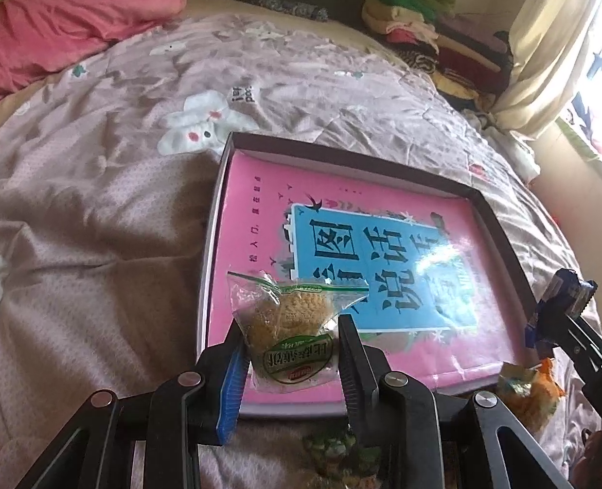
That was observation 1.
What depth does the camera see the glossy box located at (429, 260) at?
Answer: About 262 mm
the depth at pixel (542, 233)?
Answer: About 397 mm
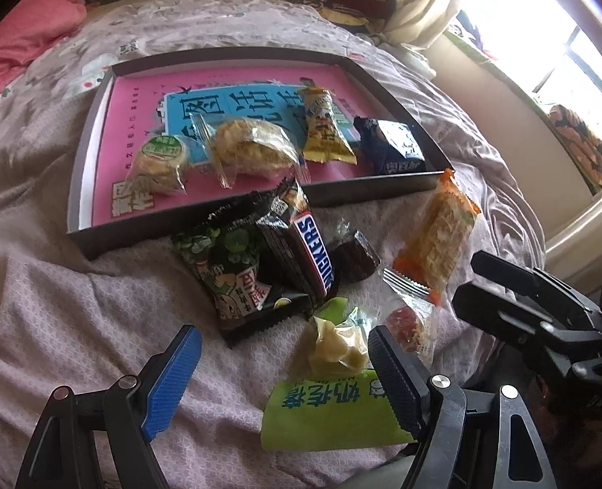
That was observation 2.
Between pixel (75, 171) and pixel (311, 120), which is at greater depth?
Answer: Pixel (311, 120)
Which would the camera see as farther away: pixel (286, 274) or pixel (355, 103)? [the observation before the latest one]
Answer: Pixel (355, 103)
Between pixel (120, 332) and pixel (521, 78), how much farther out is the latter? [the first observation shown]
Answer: About 1034 mm
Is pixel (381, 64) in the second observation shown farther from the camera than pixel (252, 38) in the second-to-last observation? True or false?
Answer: False
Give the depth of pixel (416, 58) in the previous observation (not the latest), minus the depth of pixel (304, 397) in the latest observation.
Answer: 1159 mm
